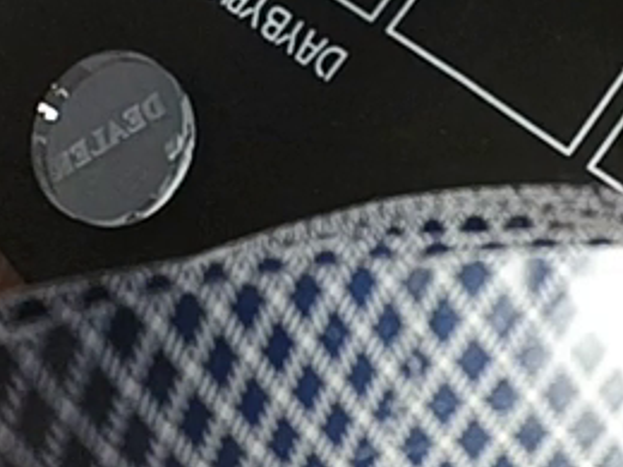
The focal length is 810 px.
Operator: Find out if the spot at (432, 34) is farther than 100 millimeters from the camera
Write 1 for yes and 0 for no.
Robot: 1
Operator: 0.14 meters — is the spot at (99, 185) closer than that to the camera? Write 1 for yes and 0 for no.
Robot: 0
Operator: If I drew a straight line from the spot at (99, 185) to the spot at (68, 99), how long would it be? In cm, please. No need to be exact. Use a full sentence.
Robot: The segment joining the spot at (99, 185) and the spot at (68, 99) has a length of 3 centimeters.
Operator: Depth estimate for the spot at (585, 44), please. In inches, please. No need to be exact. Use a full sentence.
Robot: From the viewpoint of this photo, the spot at (585, 44) is 9 inches away.
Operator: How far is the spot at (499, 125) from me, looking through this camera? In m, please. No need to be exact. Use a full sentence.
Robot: In this image, the depth of the spot at (499, 125) is roughly 0.23 meters.
